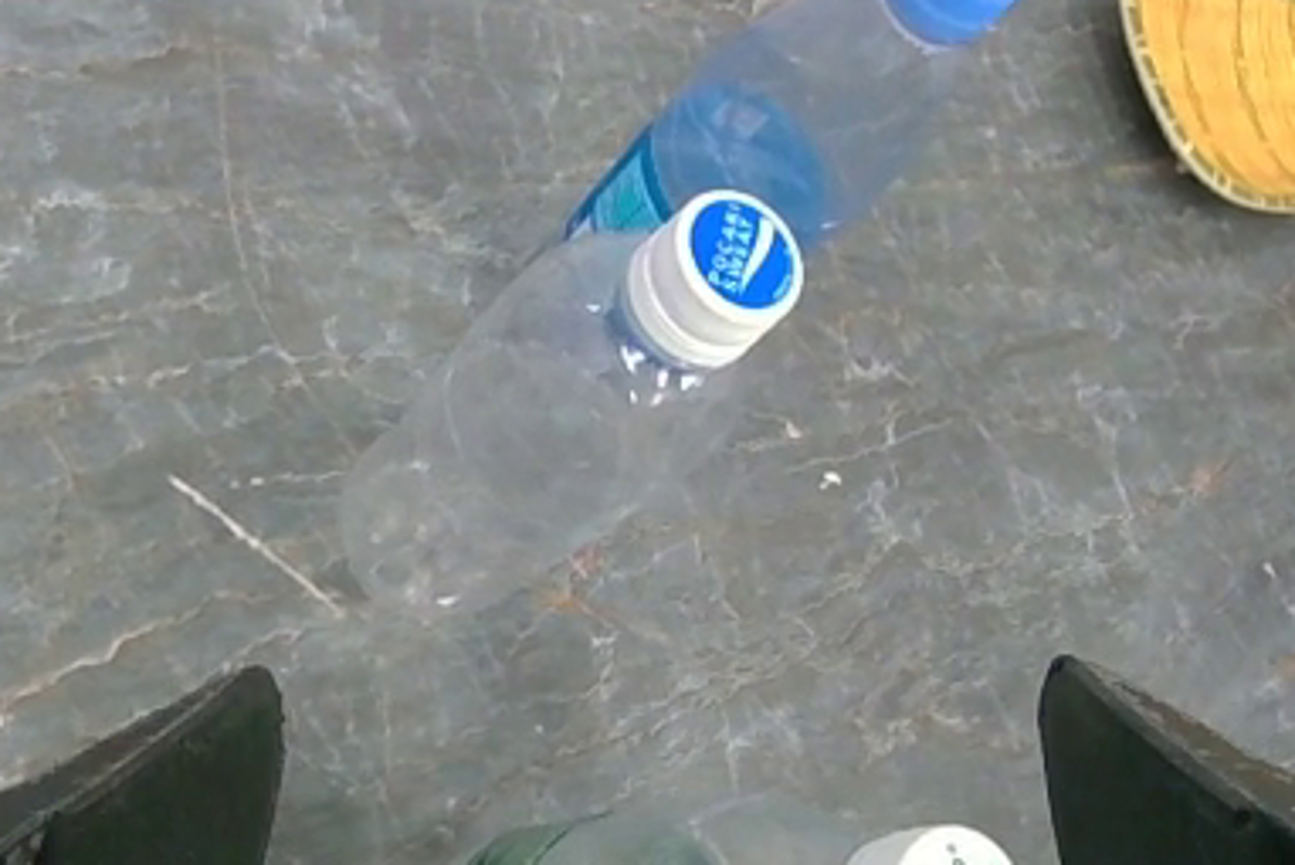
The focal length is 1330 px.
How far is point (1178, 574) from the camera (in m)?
0.63
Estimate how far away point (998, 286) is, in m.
0.62
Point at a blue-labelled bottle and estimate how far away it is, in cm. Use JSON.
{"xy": [808, 110], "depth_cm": 35.0}
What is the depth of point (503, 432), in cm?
31.2
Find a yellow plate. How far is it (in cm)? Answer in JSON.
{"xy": [1239, 45], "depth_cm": 76.5}
